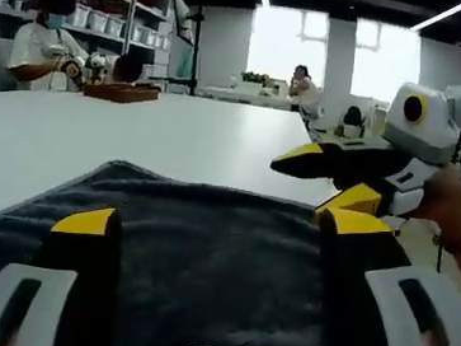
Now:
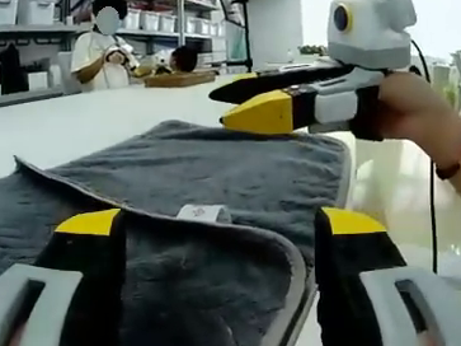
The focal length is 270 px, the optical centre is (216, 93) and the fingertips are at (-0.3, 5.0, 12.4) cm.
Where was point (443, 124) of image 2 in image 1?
out of view
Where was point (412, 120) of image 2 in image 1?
[442, 204]
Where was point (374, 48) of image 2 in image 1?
[439, 145]
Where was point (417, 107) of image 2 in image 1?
[448, 193]
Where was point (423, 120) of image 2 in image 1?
[450, 204]
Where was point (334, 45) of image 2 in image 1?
[398, 131]
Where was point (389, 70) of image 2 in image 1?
[443, 165]
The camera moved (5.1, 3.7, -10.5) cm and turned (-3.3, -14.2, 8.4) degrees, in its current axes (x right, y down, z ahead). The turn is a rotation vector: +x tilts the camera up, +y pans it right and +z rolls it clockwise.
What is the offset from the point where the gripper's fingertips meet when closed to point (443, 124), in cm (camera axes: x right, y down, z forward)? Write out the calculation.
Match in image 1: out of view, so can't triangulate
Estimated depth ≈ 17.8 cm
Right of the camera ≈ 20.6 cm
Down from the camera ≈ 2.8 cm
Offset = (right, down, depth) - fingertips = (20.6, 2.8, 17.8) - (-0.3, 5.0, 12.4) = (20.9, -2.2, 5.4) cm
Between the fingers? no
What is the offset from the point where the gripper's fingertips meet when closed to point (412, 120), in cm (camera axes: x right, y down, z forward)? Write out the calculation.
Match in image 1: (442, 204)
Lens distortion: too large to triangulate
Estimated depth ≈ 19.4 cm
Right of the camera ≈ 17.5 cm
Down from the camera ≈ 2.4 cm
Offset = (right, down, depth) - fingertips = (17.5, 2.4, 19.4) - (-0.3, 5.0, 12.4) = (17.8, -2.6, 7.0) cm
Between the fingers? no
